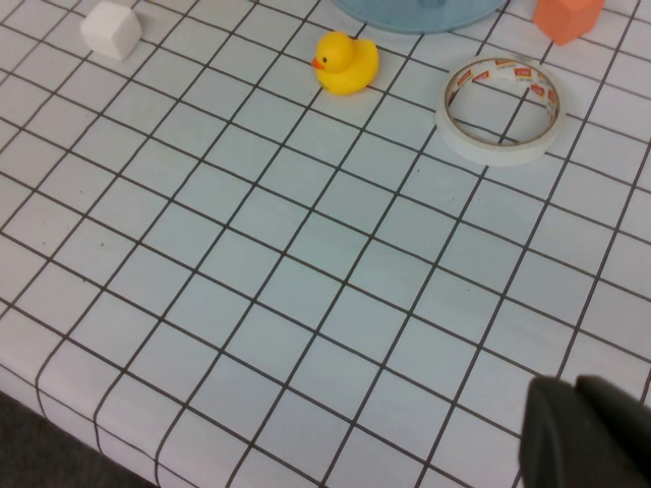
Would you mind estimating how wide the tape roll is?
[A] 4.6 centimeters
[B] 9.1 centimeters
B
